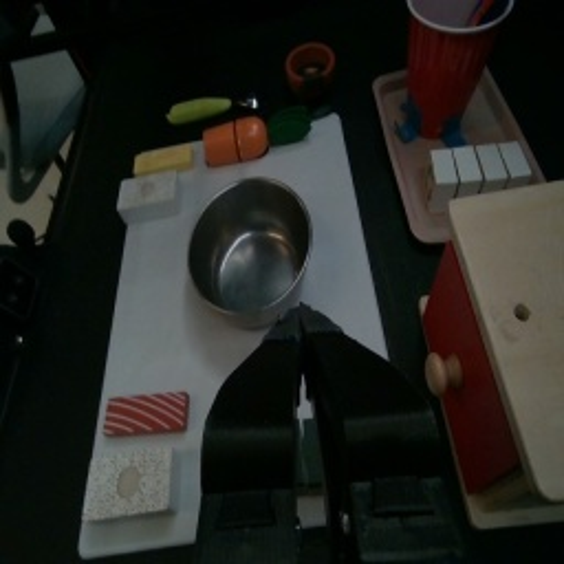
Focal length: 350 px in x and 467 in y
- How long is the small red-and-white striped block at (x=144, y=415), measured along its longest visible side?
A) 3.0 inches B) 5.5 inches C) 1.6 inches
- A
- Can you tell me whether the small red-and-white striped block at (x=144, y=415) or the pinkish tray at (x=487, y=117) is closer to the camera?
A) the pinkish tray B) the small red-and-white striped block
- B
- Tell me the distance from the viewpoint to the red cup at (x=450, y=45).
A) 13.0 inches B) 6.1 inches
- A
